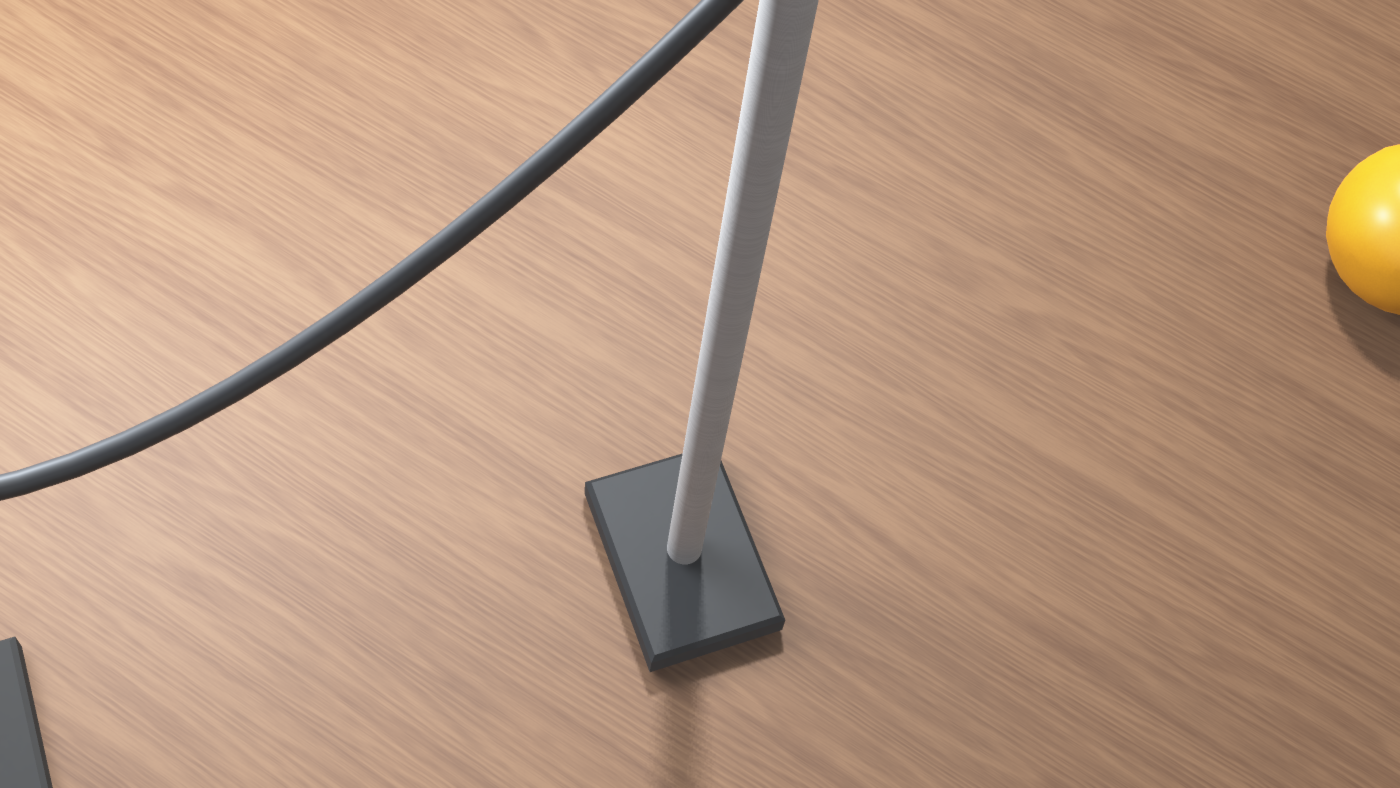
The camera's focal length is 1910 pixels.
Depth estimate for the spot at pixel (1251, 594), please. Use mm. Just the number.
Answer:
781
If I drew a straight line from the spot at pixel (1251, 594) to the spot at pixel (468, 574), how long would it be in mm? Just the number.
Answer:
318
Is the spot at pixel (503, 545) less than 1000 mm out from the lens?
Answer:
Yes
what is distance of the spot at pixel (1297, 447) to the camera
Use mm. Just the number.
Answer:
815
At what distance from the camera does the spot at pixel (524, 618) appear in mm? Just the number.
Answer:
751
Give me the depth of the spot at pixel (468, 574). Use mm. Just the number.
Answer:
758
Find the depth of the spot at pixel (1314, 134). Use mm. Just the number.
Answer:
892
I want to know how far the spot at pixel (1390, 246) is from the camera. Use mm. Just the number.
Answer:
801
